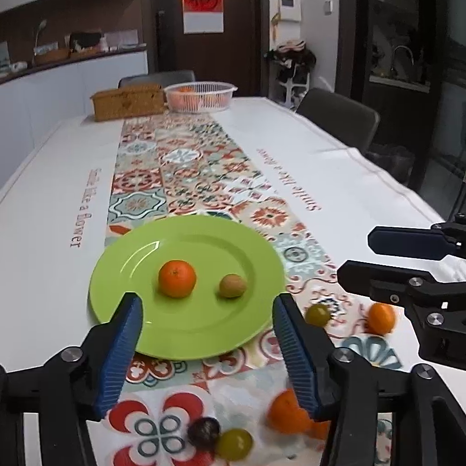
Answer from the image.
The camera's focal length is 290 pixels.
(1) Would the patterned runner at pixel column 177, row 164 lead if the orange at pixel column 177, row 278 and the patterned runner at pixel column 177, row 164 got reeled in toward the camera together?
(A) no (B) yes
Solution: A
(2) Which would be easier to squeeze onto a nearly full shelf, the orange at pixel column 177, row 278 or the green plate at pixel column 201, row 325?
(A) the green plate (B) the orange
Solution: B
